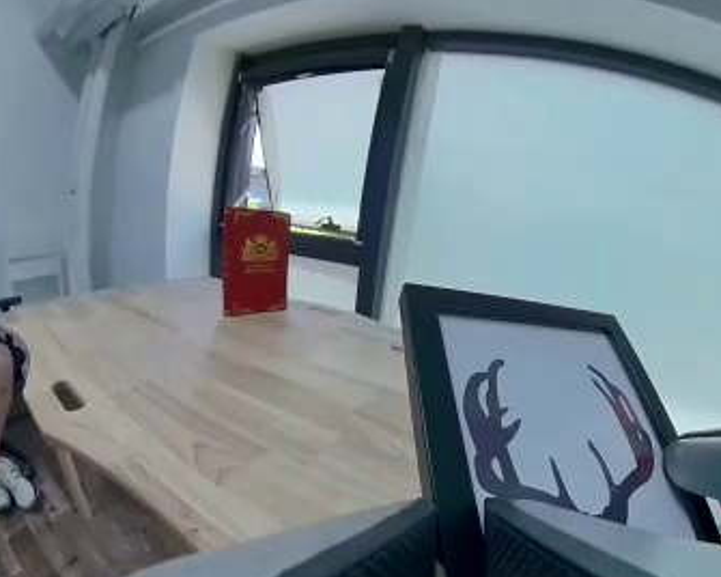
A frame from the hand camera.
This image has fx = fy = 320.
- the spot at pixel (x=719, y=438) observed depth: 0.071 meters
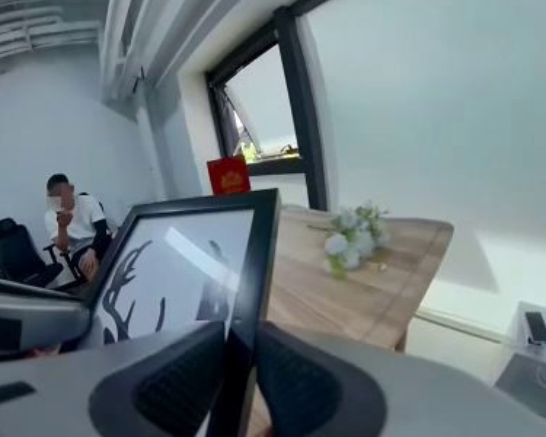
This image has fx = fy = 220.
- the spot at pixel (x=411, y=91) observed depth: 0.770 meters
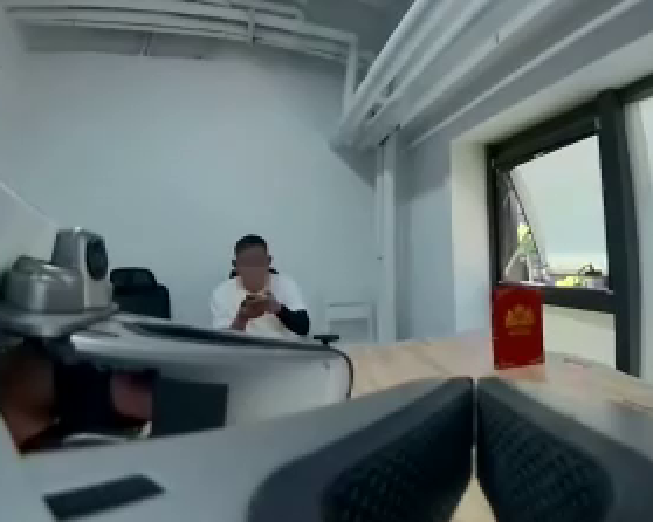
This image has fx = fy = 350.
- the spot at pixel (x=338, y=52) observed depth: 2.417 meters
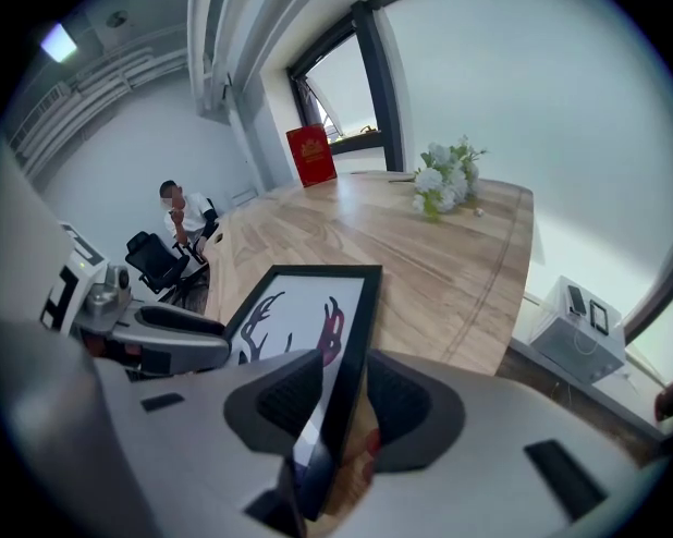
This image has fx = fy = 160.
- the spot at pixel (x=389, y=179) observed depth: 0.498 meters
